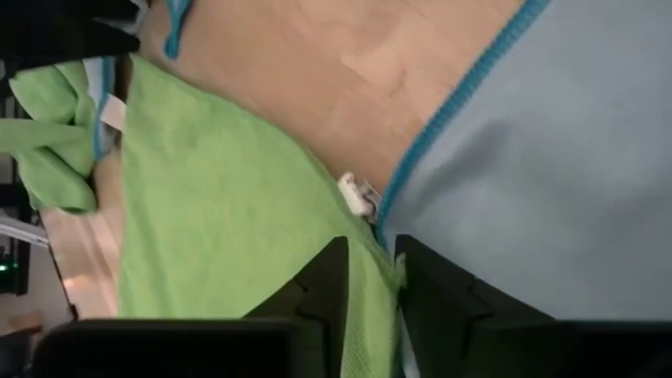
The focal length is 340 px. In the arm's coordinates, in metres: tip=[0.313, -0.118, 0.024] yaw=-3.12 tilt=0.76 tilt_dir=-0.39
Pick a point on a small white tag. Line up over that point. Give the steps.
Small white tag: at (357, 194)
Spot straight below the gripper: (407, 237)
Gap right in the picture ≈ -0.024 m
Gap up in the picture ≈ 0.015 m
Picture right, in the arm's axes = (cos(yaw), sin(yaw)) = (cos(-3.12), sin(-3.12)) = (-1.000, -0.022)
Picture up, in the arm's axes = (-sin(yaw), cos(yaw)) = (0.022, -1.000)
Move = gap right × picture right + gap up × picture up = -0.024 × (-1.000, -0.022) + 0.015 × (0.022, -1.000) = (0.024, -0.014) m
Goal = tip + move = (0.313, -0.118) + (0.024, -0.014) = (0.337, -0.132) m
Distance to move = √(0.024² + (-0.014)²) = 0.028 m
Lined up to begin with (within 0.02 m)? 0.028 ≥ 0.02, so no
